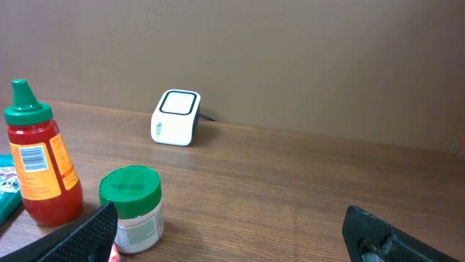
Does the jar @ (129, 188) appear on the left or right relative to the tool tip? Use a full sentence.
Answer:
Aligning the TCP with the jar @ (129, 188) requires a shift to the left.
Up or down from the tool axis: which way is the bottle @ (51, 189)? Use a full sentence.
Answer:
In the tool frame, the vertical direction toward the bottle @ (51, 189) is down.
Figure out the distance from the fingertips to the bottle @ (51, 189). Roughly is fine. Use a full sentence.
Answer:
The distance separating the bottle @ (51, 189) from the fingertips is 28 centimetres.
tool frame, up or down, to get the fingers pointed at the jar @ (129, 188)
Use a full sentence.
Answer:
In gripper coordinates, the vertical direction toward the jar @ (129, 188) is down.
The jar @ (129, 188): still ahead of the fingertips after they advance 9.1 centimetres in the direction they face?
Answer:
Yes.
